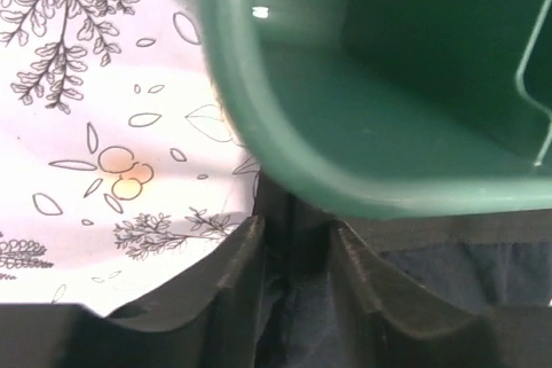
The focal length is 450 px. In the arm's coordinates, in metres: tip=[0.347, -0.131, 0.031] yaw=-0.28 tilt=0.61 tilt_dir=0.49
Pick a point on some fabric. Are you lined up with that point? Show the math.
Fabric: pixel (99, 171)
Going straight down, the gripper lands at: (296, 229)
Error right in the image ≈ -0.055 m
Error up in the image ≈ 0.027 m
Image right, in the arm's axes = (cos(yaw), sin(yaw)) = (cos(-0.28), sin(-0.28)) = (0.961, -0.276)
Image up, in the arm's axes = (-sin(yaw), cos(yaw)) = (0.276, 0.961)
Move = error right · image right + error up · image up = -0.055 · (0.961, -0.276) + 0.027 · (0.276, 0.961) = (-0.045, 0.041) m
Goal = tip + move = (0.347, -0.131) + (-0.045, 0.041) = (0.302, -0.090) m
Length of the move = √((-0.045)² + 0.041²) = 0.061 m
Lined up (within 0.02 m)? 0.061 ≥ 0.02, so no
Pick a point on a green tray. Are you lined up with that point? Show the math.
Green tray: pixel (422, 55)
Going straight down, the gripper lands at: (296, 229)
Error right in the image ≈ 0.018 m
Error up in the image ≈ 0.061 m
Image right, in the arm's axes = (cos(yaw), sin(yaw)) = (cos(-0.28), sin(-0.28)) = (0.961, -0.276)
Image up, in the arm's axes = (-sin(yaw), cos(yaw)) = (0.276, 0.961)
Move = error right · image right + error up · image up = 0.018 · (0.961, -0.276) + 0.061 · (0.276, 0.961) = (0.034, 0.054) m
Goal = tip + move = (0.347, -0.131) + (0.034, 0.054) = (0.381, -0.077) m
Length of the move = √(0.034² + 0.054²) = 0.064 m
Lined up (within 0.02 m)? 0.064 ≥ 0.02, so no
